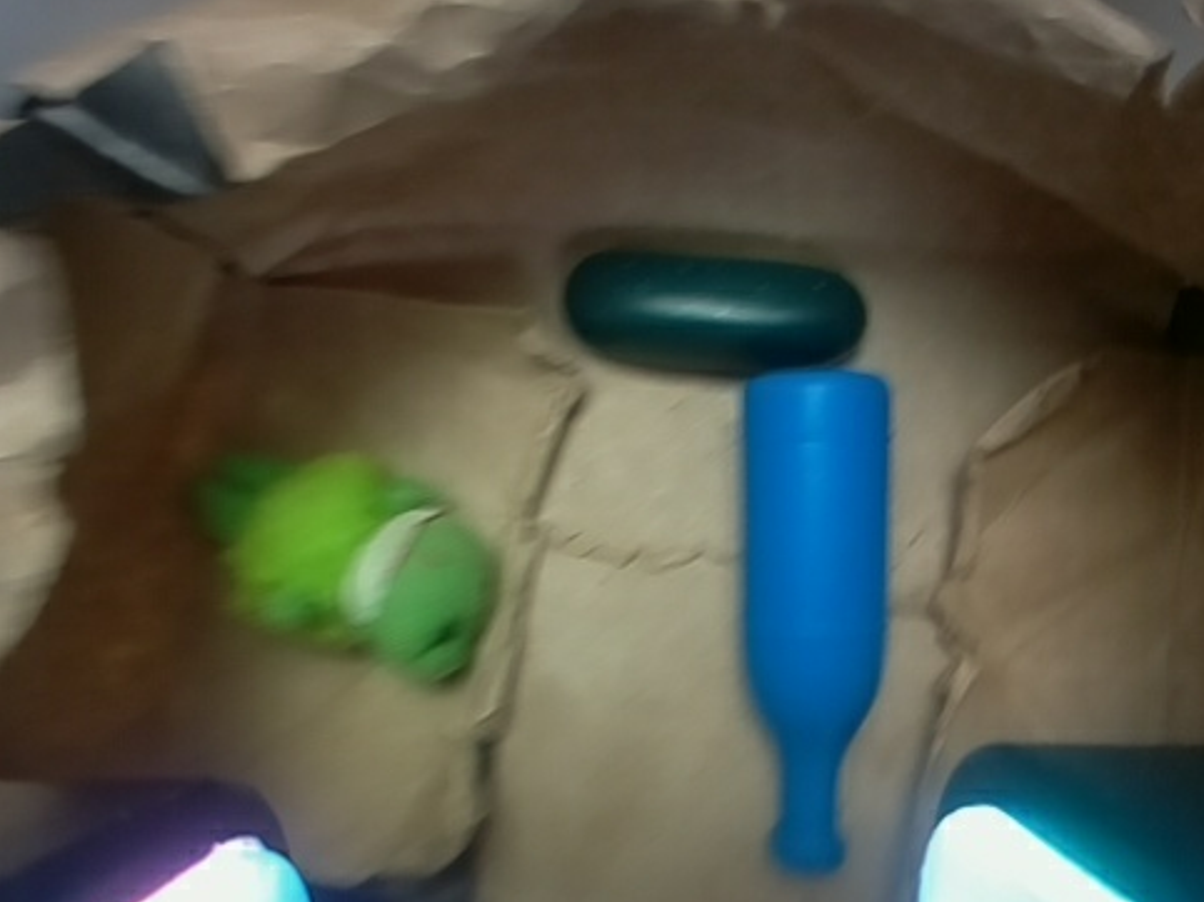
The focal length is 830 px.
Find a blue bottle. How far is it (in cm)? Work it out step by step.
Pixel: (818, 428)
Edges: (815, 371), (815, 873)
Size in the image = 873 - 371 = 502 px
Actual size ≈ 11.0 cm
Distance = focal length × actual size / size in the image = 830 × 11.0 / 502 = 18.2 cm
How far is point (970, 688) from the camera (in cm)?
19.0
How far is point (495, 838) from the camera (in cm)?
20.6
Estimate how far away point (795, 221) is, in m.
0.196
